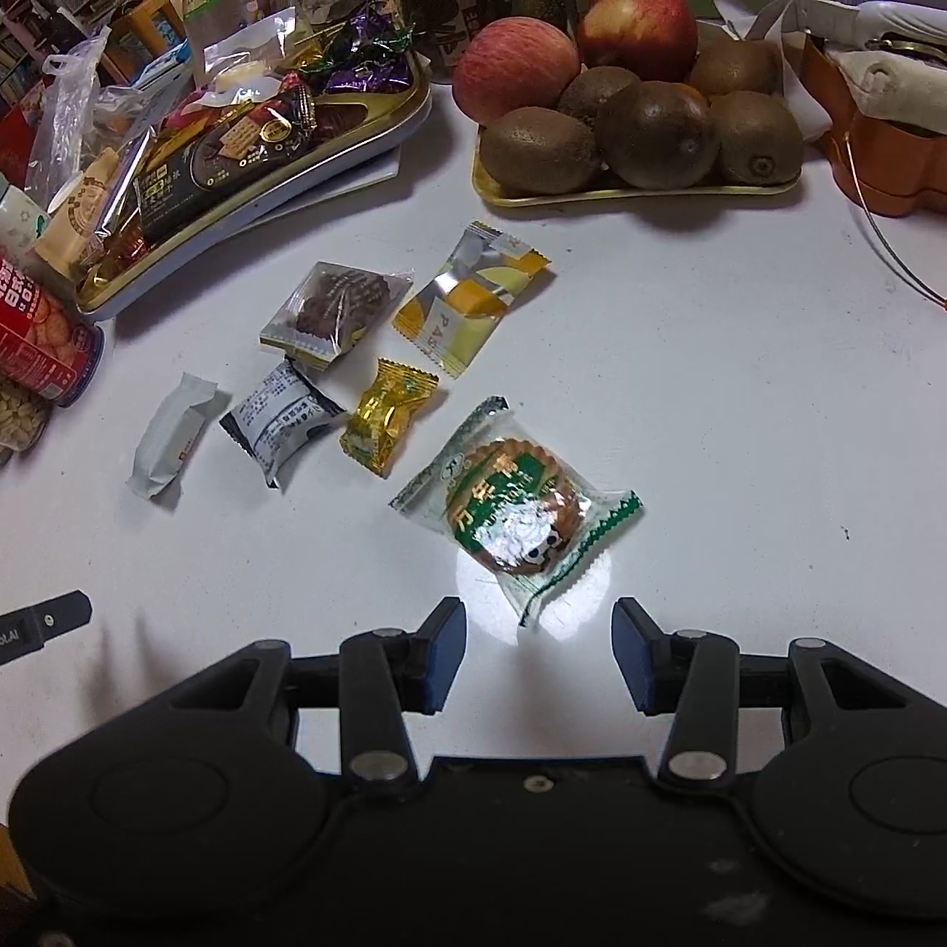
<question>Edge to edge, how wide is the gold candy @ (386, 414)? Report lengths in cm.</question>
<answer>2.7 centimeters</answer>
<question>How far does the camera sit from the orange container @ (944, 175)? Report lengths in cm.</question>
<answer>21.3 centimeters</answer>
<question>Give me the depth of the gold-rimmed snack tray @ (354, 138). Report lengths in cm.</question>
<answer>26.0 centimeters</answer>
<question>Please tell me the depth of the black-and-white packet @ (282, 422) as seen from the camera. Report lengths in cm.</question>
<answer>23.8 centimeters</answer>
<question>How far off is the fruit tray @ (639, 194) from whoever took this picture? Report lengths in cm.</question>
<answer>25.6 centimeters</answer>
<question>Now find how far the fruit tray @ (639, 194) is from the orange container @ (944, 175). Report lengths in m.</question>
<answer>0.189 meters</answer>
